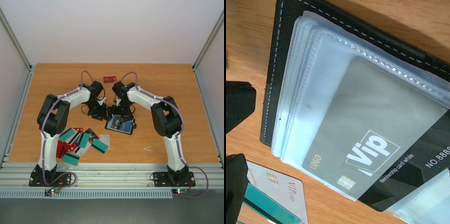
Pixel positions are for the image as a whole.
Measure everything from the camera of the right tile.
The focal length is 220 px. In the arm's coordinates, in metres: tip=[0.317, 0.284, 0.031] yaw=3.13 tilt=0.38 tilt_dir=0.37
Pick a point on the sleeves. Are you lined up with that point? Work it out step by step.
Sleeves: pixel (300, 83)
Spot straight below the gripper: (354, 150)
Error right in the picture ≈ -0.024 m
Error up in the picture ≈ 0.031 m
Picture right, in the arm's axes = (cos(yaw), sin(yaw)) = (cos(3.13), sin(3.13)) = (-1.000, 0.012)
Picture up, in the arm's axes = (-sin(yaw), cos(yaw)) = (-0.012, -1.000)
Move = error right * picture right + error up * picture up = -0.024 * (-1.000, 0.012) + 0.031 * (-0.012, -1.000) = (0.024, -0.031) m
New position = tip + move = (0.317, 0.284) + (0.024, -0.031) = (0.341, 0.253) m
Distance to move = sqrt(0.024^2 + (-0.031)^2) = 0.039 m
Lined up (within 0.02 m)? 0.039 >= 0.02, so no
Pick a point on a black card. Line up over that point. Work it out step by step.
Black card: pixel (393, 157)
Spot straight below the gripper: (354, 150)
Error right in the picture ≈ 0.017 m
Error up in the picture ≈ 0.003 m
Picture right, in the arm's axes = (cos(yaw), sin(yaw)) = (cos(3.13), sin(3.13)) = (-1.000, 0.012)
Picture up, in the arm's axes = (-sin(yaw), cos(yaw)) = (-0.012, -1.000)
Move = error right * picture right + error up * picture up = 0.017 * (-1.000, 0.012) + 0.003 * (-0.012, -1.000) = (-0.017, -0.003) m
New position = tip + move = (0.317, 0.284) + (-0.017, -0.003) = (0.300, 0.281) m
Distance to move = sqrt((-0.017)^2 + (-0.003)^2) = 0.017 m
Lined up before the move (within 0.02 m)? 0.017 < 0.02, so yes
